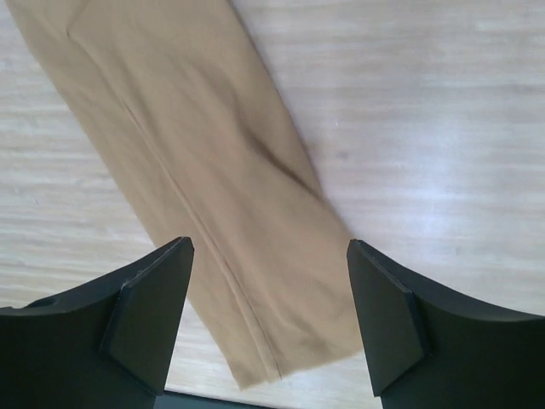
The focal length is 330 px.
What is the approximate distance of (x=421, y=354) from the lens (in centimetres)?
7.5

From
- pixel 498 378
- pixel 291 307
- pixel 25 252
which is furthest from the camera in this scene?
pixel 25 252

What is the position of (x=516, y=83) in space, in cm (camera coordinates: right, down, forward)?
(15.9, -7.9, 21.6)

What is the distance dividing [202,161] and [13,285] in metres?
0.251

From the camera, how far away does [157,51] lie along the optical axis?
9.92 inches

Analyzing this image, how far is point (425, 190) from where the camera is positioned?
0.802 ft

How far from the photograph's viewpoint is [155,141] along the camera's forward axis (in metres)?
0.271

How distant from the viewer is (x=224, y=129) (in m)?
0.259

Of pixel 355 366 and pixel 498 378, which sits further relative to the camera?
pixel 355 366

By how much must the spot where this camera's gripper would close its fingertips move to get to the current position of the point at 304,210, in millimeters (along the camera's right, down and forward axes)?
(27, -13, 115)

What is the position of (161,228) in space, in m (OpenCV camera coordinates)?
(-0.098, 0.022, 0.292)

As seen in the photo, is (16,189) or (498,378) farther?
(16,189)

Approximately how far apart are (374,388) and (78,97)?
29.4cm

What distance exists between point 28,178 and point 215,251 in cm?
18.6

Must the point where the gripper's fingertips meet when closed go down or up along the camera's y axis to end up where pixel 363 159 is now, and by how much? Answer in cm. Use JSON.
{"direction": "up", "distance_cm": 5.1}

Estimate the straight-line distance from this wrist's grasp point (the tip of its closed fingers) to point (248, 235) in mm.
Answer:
131

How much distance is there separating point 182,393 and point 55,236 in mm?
201

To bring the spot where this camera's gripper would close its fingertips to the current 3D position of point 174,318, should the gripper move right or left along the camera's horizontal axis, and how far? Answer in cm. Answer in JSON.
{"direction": "left", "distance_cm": 3.5}

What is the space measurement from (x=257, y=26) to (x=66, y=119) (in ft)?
0.586

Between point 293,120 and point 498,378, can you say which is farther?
point 293,120

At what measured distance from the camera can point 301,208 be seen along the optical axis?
10.42 inches

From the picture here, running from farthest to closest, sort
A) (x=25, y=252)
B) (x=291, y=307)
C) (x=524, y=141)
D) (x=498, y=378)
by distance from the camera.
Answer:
(x=25, y=252)
(x=291, y=307)
(x=524, y=141)
(x=498, y=378)

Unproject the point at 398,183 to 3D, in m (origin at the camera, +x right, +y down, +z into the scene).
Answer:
(0.093, -0.015, 0.246)

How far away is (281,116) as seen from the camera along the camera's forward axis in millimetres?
248

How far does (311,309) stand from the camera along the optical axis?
0.941 feet

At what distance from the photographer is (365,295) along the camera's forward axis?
4.77 inches
